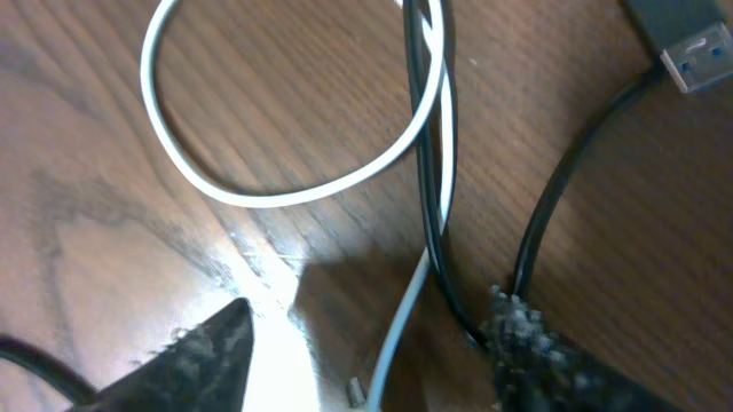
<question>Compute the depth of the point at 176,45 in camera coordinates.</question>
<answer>126 millimeters</answer>
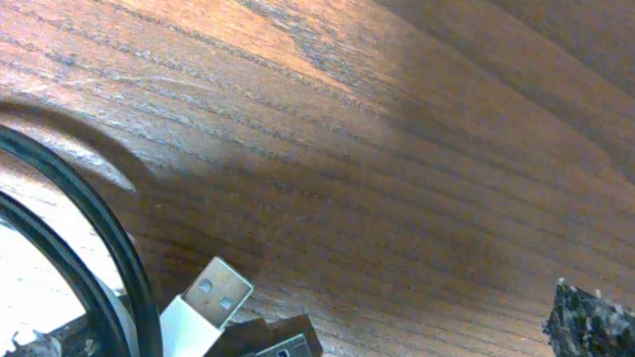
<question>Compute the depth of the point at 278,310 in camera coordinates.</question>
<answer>101 millimeters</answer>
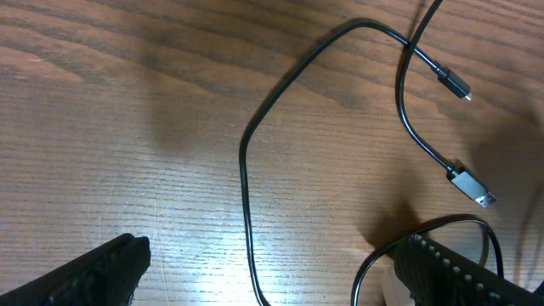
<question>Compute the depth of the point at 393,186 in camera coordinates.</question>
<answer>210 millimeters</answer>
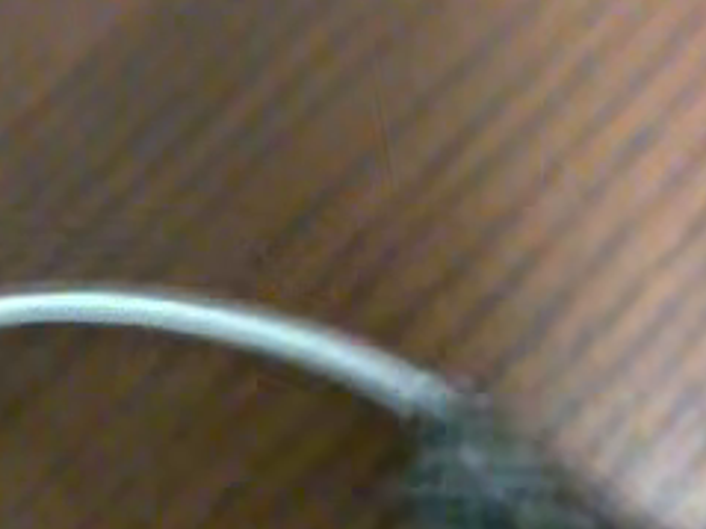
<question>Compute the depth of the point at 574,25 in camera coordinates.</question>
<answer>101 millimeters</answer>
